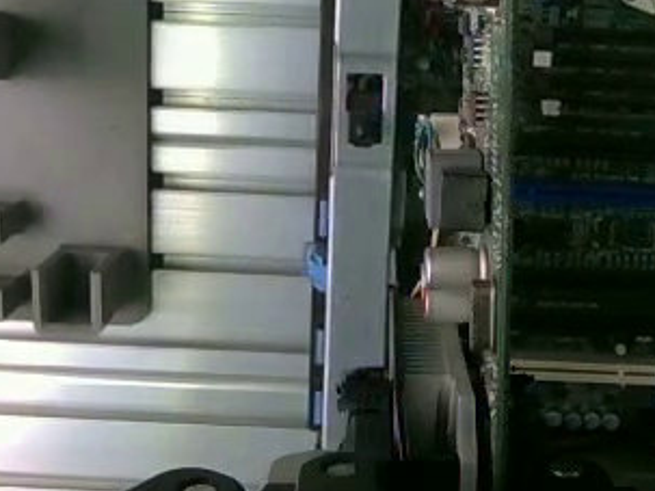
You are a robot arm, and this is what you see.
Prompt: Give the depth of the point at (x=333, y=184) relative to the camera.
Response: 232 millimeters

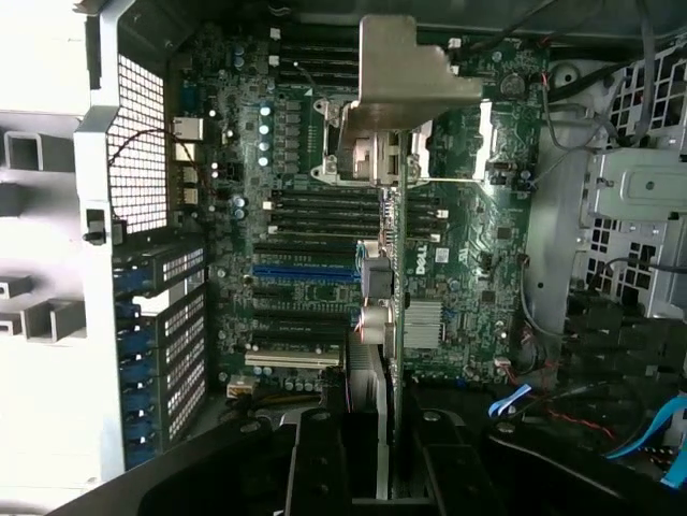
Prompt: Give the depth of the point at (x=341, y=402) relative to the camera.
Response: 120 millimeters

